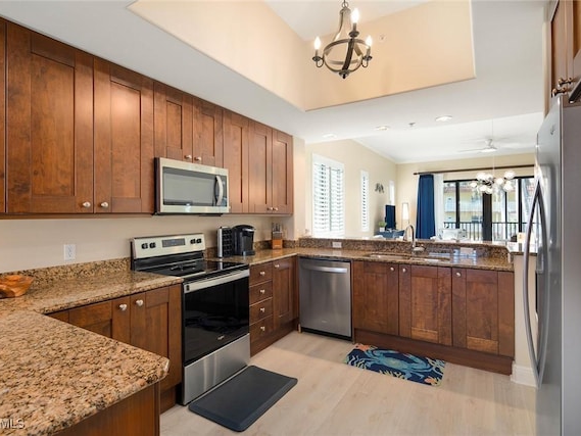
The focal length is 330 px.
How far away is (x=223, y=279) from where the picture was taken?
103 inches

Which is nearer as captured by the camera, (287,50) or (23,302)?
(23,302)

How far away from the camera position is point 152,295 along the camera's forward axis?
2064 mm

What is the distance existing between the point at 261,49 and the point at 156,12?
0.99 meters

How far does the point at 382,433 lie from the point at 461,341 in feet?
4.25

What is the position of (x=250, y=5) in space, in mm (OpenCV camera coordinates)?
(-306, -1615, 2476)

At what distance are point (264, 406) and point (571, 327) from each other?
190cm

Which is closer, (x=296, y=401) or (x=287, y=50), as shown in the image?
(x=296, y=401)

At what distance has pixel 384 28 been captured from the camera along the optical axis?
2.78 metres

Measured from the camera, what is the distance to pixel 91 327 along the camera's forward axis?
174cm

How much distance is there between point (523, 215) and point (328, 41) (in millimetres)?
7436

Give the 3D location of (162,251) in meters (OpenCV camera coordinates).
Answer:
(-1.10, 0.29, 2.77)

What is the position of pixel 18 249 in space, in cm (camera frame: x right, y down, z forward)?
(-167, 19, 196)

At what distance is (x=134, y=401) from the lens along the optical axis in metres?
0.91

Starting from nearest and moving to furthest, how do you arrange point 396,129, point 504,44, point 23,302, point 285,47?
point 23,302
point 504,44
point 285,47
point 396,129

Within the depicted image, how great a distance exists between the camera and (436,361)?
3013 millimetres

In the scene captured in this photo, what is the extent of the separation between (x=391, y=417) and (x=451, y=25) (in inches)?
113

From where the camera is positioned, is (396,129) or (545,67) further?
(396,129)

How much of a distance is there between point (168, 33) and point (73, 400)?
1815mm

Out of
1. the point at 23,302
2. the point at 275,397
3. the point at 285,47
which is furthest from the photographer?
the point at 285,47

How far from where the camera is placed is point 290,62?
2.92 m

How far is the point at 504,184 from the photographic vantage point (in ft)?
22.6

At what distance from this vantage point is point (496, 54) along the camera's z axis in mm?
2130
